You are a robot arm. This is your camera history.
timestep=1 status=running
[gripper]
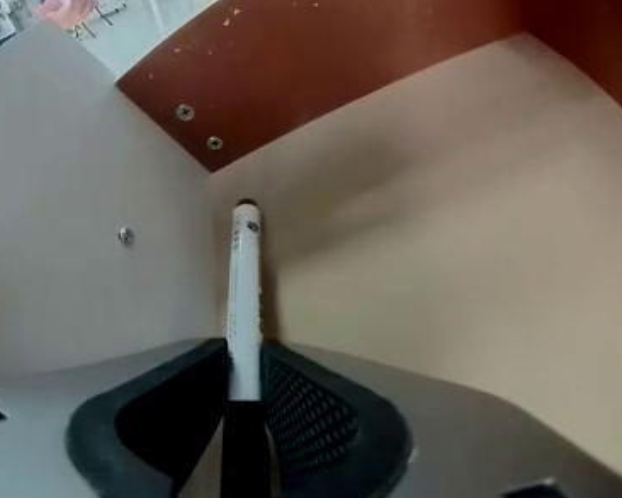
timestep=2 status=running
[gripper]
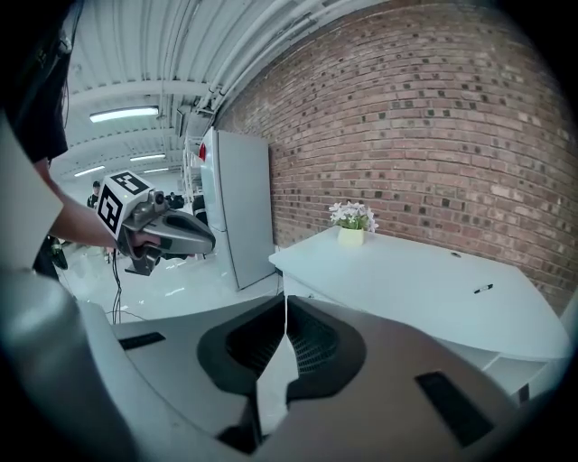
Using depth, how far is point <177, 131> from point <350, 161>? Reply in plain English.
4.05 m
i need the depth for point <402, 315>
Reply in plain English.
About 0.24 m from the camera.
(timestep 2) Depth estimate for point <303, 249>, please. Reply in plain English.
Approximately 0.61 m.
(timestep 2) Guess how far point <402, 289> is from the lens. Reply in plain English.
Estimated at 0.32 m.
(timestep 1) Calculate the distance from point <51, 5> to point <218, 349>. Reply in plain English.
Best guess: 3.47 m.
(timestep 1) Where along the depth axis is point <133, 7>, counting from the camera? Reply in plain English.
Point <133, 7> sits about 1.90 m away.
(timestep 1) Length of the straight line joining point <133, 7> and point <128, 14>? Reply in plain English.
Roughly 0.38 m.
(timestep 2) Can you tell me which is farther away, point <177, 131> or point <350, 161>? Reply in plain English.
point <177, 131>
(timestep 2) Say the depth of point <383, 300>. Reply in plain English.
Estimated at 0.29 m.
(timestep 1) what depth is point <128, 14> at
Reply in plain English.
Around 1.76 m.
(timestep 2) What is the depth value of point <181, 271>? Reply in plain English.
Depth: 1.65 m.
